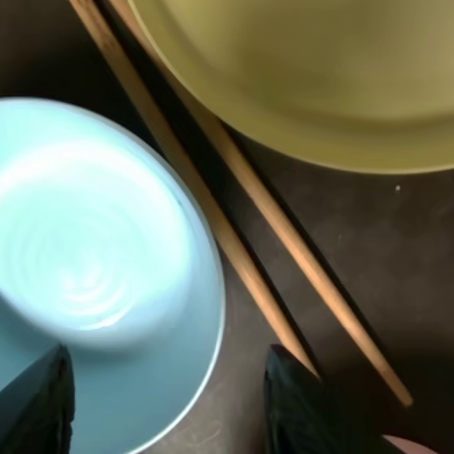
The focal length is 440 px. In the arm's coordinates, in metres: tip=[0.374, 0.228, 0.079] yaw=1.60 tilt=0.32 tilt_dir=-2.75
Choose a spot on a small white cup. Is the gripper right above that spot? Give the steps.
Small white cup: pixel (78, 238)
Spot straight below the gripper: (186, 290)
Offset right in the image ≈ -0.045 m
Offset up in the image ≈ 0.017 m
Image right, in the arm's axes = (cos(yaw), sin(yaw)) = (cos(1.60), sin(1.60)) = (-0.029, 1.000)
Image up, in the arm's axes = (-sin(yaw), cos(yaw)) = (-1.000, -0.029)
Move = offset right · image right + offset up · image up = -0.045 · (-0.029, 1.000) + 0.017 · (-1.000, -0.029) = (-0.016, -0.045) m
Goal = tip + move = (0.374, 0.228) + (-0.016, -0.045) = (0.358, 0.183) m
Distance to move = √((-0.016)² + (-0.045)²) = 0.048 m
Lined up (within 0.02 m)? 0.048 ≥ 0.02, so no
